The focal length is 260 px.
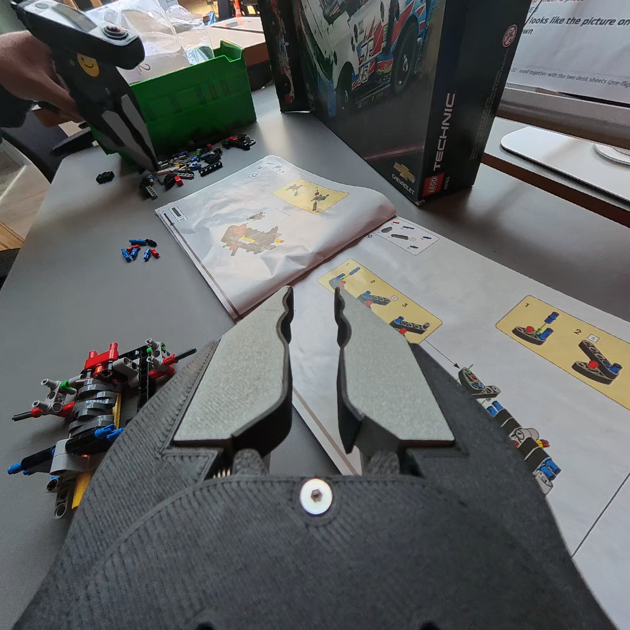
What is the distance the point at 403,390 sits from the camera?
76mm

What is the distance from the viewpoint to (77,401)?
17.4 cm

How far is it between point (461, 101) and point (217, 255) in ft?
0.825

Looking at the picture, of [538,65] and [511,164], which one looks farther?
[511,164]

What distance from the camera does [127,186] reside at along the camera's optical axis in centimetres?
44.4

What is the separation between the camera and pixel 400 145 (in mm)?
270

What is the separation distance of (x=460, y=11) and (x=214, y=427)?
27.8cm

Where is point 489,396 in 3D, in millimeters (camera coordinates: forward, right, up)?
(155, 102, -48)

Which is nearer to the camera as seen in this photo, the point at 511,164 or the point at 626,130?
the point at 626,130

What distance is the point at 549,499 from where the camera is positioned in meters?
0.124

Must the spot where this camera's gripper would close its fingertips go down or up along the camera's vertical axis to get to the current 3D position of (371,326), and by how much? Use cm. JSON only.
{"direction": "down", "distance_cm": 1.9}

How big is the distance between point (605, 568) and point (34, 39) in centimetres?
66.0

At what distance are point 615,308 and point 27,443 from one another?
16.57 inches

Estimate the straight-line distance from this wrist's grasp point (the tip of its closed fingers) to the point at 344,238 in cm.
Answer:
11.7

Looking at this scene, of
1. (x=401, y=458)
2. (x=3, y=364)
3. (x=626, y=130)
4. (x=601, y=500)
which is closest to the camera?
(x=401, y=458)

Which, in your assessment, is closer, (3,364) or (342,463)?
(342,463)

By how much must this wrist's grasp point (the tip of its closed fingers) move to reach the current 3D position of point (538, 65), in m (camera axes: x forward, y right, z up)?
(0.067, 0.186, 0.194)

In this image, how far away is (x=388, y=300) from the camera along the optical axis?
20.7 cm

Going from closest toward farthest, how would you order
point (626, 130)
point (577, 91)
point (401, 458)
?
point (401, 458)
point (626, 130)
point (577, 91)

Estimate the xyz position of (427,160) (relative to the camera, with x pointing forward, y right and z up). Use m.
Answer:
(0.244, 0.104, 0.142)

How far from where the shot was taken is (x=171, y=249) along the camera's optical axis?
0.312 metres

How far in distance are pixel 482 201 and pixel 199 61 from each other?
64.9 cm

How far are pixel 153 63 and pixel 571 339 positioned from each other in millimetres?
738

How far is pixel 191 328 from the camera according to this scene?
233 millimetres

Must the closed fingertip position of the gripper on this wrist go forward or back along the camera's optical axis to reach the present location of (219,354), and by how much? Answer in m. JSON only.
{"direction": "back", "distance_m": 0.064}

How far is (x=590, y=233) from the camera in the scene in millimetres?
218

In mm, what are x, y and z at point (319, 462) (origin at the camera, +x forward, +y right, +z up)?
(153, 3, -85)
